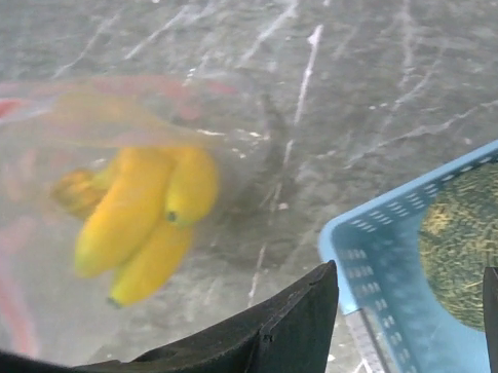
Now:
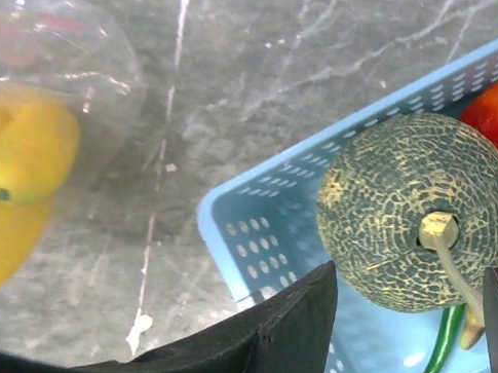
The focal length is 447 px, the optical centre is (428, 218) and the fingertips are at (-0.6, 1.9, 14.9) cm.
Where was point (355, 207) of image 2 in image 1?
[459, 233]
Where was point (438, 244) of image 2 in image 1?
out of view
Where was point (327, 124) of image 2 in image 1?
[423, 171]
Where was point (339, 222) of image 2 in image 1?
[443, 246]
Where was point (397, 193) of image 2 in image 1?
[496, 222]
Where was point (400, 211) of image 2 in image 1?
out of view
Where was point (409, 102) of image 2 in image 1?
out of view
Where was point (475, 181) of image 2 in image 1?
out of view
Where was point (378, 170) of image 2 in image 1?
[479, 203]
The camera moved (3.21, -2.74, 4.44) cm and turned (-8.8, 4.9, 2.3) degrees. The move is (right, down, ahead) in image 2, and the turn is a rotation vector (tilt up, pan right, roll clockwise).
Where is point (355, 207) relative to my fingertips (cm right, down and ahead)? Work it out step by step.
Same point in image 1: (459, 233)
Lens distortion: small
With the camera's turn undone = (459, 233) rotated by (8.8, -4.9, -2.3) degrees = (420, 164)
Disparity in x = 420 - 355 = 65 px
Pixels from centre = 420 - 428 = -8 px
Depth = (focal length * move right - pixels from centre * move ahead) / disparity = (447 * 3.21 - (-8) * 4.44) / 65 = (1434.87 - (-35.52)) / 65 = 1470.39 / 65 = 22.6 cm
Right of the camera = (x - centre x) * depth / focal length = (355 - 428) * 22.6 / 447 = -3.7 cm
Down from the camera = (y - centre y) * depth / focal length = (207 - 218) * 22.6 / 447 = -0.6 cm
From the fingertips = (right, down, depth) - fingertips = (-3.7, -0.6, 22.6) - (-0.6, 1.9, 14.9) = (-3.1, -2.5, 7.7) cm
Between the fingers? no
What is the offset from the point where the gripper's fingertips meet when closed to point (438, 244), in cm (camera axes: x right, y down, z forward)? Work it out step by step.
Same point in image 1: out of view, so can't triangulate
Depth ~ 21.8 cm
Right of the camera = (x - centre x) * depth / focal length = (438 - 428) * 21.8 / 447 = 0.5 cm
Down from the camera = (y - centre y) * depth / focal length = (244 - 218) * 21.8 / 447 = 1.3 cm
From the fingertips = (right, down, depth) - fingertips = (0.5, 1.3, 21.8) - (-0.6, 1.9, 14.9) = (1.1, -0.6, 6.9) cm
Between the fingers? no
